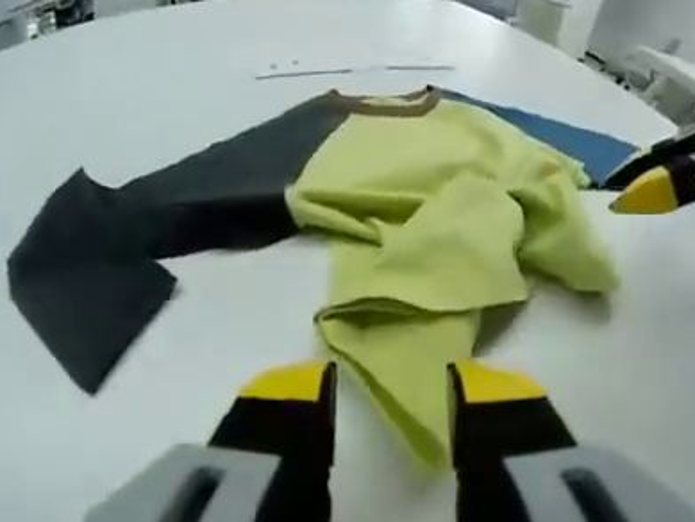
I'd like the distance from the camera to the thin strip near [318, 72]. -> 43.6cm
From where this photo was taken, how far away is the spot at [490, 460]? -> 6.9cm
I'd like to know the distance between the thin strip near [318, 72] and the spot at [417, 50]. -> 20.4cm
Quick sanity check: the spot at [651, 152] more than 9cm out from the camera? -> yes
